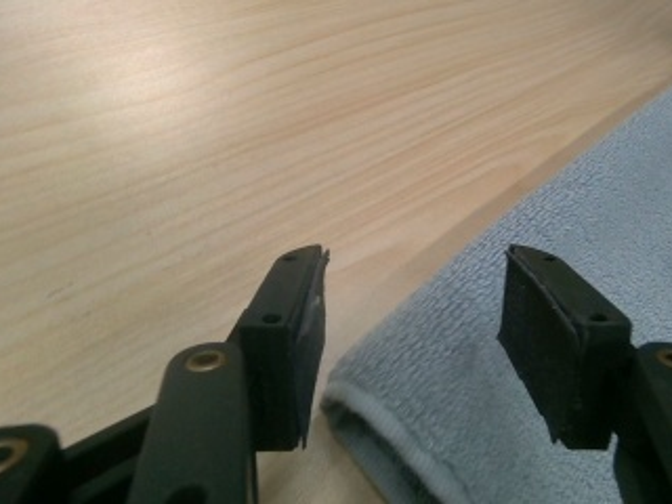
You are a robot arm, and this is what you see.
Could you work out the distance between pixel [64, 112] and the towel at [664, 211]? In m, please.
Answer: 0.250 m.
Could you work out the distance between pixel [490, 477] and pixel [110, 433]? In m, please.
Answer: 0.077 m.
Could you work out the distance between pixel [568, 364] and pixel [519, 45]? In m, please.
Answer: 0.245 m.
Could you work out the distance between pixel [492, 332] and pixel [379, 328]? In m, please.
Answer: 0.035 m.
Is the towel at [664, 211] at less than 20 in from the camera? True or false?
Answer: True.
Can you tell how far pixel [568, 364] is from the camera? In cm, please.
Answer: 7.1 cm.
